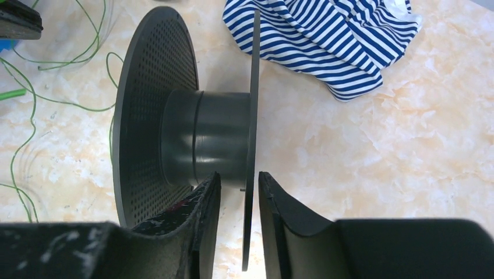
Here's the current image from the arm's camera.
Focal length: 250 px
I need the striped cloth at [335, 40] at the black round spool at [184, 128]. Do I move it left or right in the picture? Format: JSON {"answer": "left"}
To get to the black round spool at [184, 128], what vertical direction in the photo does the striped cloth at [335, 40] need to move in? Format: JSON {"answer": "down"}
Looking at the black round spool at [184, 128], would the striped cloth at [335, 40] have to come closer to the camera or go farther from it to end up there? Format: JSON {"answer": "closer"}
